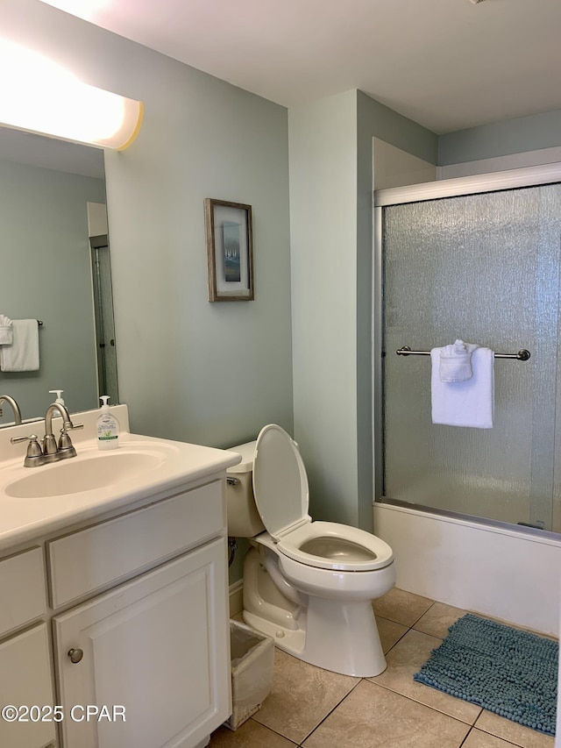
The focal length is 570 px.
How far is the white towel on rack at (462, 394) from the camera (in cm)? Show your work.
Endpoints: (460, 339), (460, 427)
Actual size: about 36.7 cm
Size in pixels = 427 - 339 = 88 px
Depth = focal length * actual size / size in pixels = 570 * 36.7 / 88 = 237.7 cm
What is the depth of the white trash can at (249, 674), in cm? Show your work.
Endpoints: (241, 622), (235, 730)
Actual size: about 34.8 cm
Size in pixels = sqrt((241 - 235)^2 + (730 - 622)^2) = 108 px
Depth = focal length * actual size / size in pixels = 570 * 34.8 / 108 = 183.7 cm
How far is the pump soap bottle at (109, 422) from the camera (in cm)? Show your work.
Endpoints: (107, 395), (107, 449)
Actual size: about 16.7 cm
Size in pixels = 449 - 395 = 54 px
Depth = focal length * actual size / size in pixels = 570 * 16.7 / 54 = 176.3 cm
